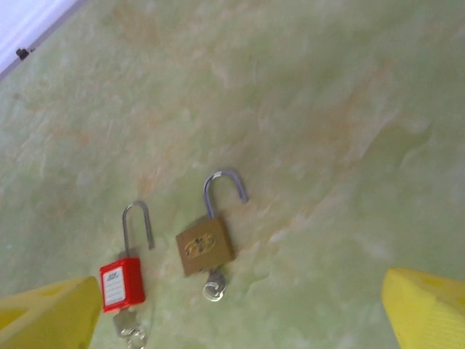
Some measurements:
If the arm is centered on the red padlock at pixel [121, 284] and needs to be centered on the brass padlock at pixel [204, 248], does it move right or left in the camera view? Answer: right
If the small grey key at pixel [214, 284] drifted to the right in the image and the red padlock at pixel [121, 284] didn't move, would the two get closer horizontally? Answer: no
